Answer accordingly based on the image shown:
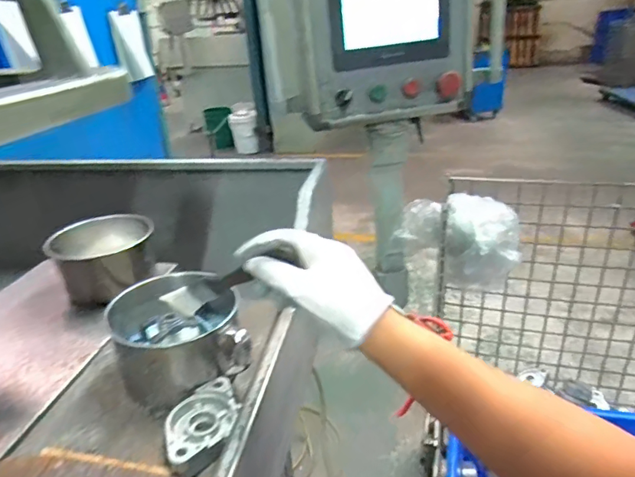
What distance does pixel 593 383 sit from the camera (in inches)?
49.71

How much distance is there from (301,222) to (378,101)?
0.287 meters

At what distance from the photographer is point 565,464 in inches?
13.09

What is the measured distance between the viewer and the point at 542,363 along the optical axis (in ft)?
4.119

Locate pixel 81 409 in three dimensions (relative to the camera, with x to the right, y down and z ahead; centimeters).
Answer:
(-24.4, 17.7, 48.6)

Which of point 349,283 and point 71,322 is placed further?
point 71,322

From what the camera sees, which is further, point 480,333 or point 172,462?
point 480,333

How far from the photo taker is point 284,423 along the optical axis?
149.2 cm

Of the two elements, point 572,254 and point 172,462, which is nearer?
point 172,462

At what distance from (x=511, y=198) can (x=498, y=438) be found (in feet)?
2.523

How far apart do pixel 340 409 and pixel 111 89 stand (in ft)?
4.143

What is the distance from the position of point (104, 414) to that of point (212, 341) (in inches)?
5.11

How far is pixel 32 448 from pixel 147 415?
10.2cm

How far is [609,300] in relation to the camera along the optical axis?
1136 mm

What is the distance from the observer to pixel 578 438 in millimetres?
333

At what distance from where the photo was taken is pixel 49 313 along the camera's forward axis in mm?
681

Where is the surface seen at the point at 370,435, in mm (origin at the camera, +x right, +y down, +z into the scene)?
(164, 606, 1450)

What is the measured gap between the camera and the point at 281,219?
2.838 ft

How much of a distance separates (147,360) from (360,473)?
1.185 m

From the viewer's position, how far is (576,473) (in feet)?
1.078

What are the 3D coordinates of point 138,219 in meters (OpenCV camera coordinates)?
(-0.282, -0.030, 0.744)

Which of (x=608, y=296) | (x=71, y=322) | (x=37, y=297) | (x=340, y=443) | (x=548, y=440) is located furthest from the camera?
(x=340, y=443)

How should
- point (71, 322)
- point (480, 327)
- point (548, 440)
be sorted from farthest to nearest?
1. point (480, 327)
2. point (71, 322)
3. point (548, 440)
